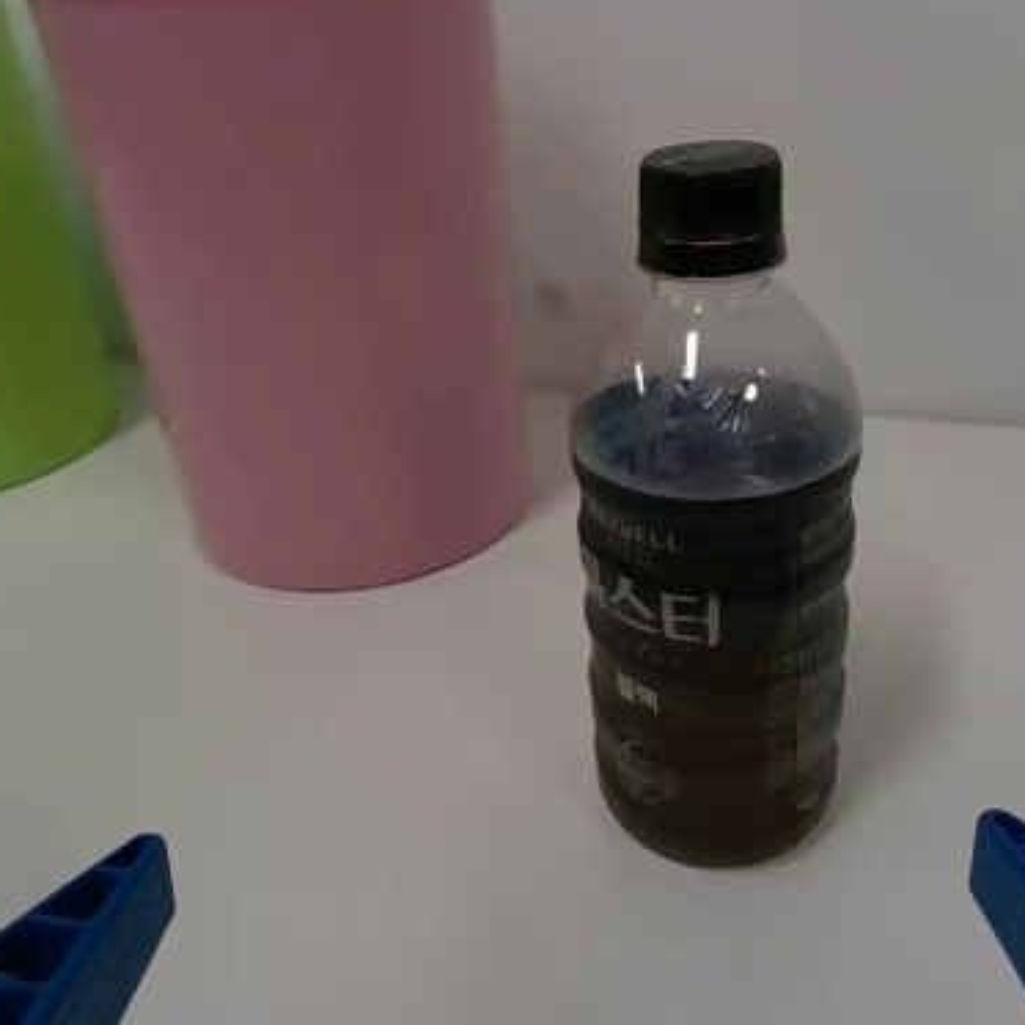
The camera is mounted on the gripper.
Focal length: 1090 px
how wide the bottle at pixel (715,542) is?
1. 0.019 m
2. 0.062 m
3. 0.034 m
2.
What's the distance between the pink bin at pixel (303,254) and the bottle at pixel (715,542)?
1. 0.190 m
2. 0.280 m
1.
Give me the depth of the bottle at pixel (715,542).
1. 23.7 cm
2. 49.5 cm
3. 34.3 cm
1.
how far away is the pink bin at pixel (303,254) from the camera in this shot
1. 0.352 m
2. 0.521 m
1.
